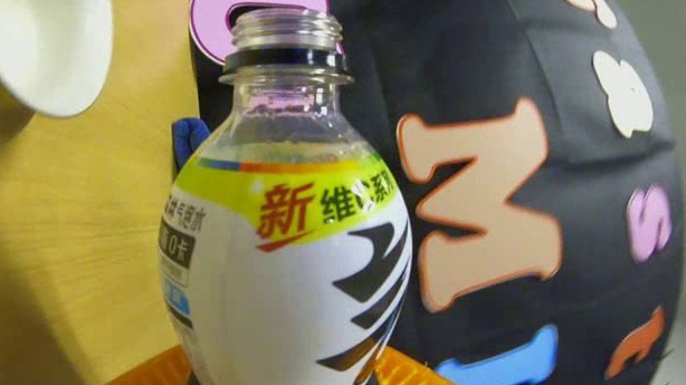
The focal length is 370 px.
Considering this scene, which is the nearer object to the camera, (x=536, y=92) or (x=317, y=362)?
(x=317, y=362)

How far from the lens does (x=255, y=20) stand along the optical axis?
0.07 m

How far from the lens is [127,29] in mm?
270

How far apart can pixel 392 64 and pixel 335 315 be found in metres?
0.62

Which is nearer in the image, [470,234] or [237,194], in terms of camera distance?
[237,194]

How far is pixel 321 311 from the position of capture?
0.06 metres

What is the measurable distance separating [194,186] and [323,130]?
0.097 feet

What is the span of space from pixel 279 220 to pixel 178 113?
1.424ft

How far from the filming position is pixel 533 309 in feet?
1.94

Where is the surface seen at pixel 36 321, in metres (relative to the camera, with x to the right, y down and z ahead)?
(-0.144, 0.074, 0.115)

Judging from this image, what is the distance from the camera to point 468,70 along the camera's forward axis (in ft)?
2.01

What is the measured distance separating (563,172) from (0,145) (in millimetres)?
806

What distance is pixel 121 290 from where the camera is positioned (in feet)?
0.69

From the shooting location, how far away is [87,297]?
16.6 cm

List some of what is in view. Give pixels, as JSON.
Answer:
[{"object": "water bottle", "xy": [292, 266]}, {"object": "open teacup", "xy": [7, 30]}]

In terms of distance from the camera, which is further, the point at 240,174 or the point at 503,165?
the point at 503,165

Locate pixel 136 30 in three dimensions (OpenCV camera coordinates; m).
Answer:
(-0.208, -0.193, 0.291)

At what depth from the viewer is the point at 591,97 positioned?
2.197 feet
